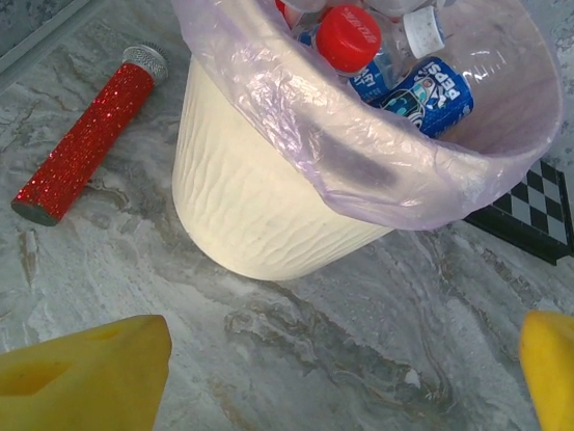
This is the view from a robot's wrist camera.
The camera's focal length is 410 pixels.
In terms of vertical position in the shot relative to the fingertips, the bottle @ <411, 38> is further up.
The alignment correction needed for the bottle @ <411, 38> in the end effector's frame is 4.6 centimetres to the right and 4.1 centimetres up.
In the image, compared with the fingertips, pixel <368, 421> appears lower.
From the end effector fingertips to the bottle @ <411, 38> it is 22.6 centimetres.
